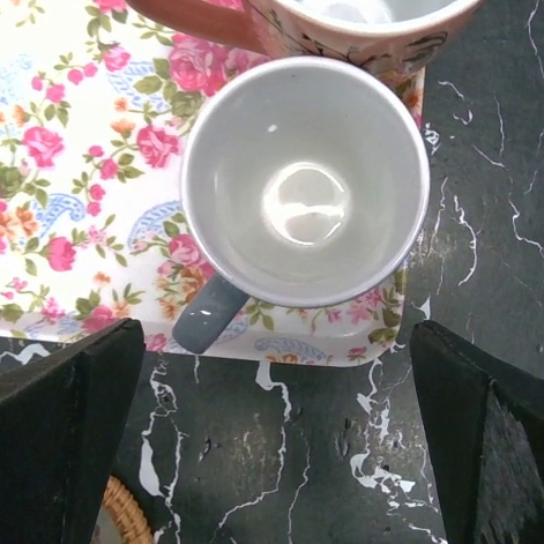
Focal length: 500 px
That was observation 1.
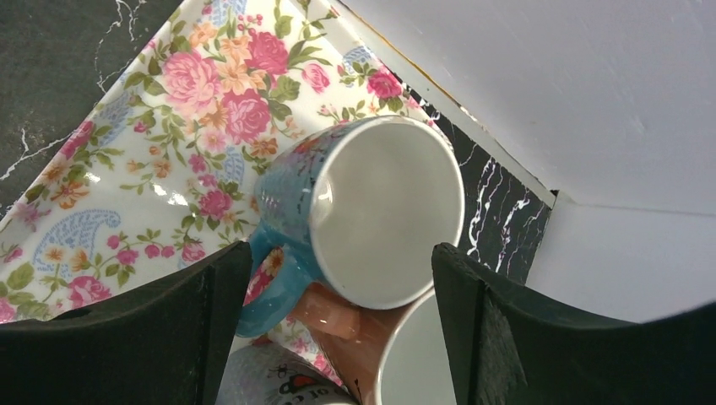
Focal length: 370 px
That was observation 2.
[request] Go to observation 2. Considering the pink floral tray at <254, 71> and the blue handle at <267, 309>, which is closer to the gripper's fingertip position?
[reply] The blue handle
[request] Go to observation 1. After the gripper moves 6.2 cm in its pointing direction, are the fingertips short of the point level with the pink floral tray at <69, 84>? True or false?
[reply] True
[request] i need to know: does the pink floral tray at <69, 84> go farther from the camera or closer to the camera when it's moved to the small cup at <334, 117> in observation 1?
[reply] Closer
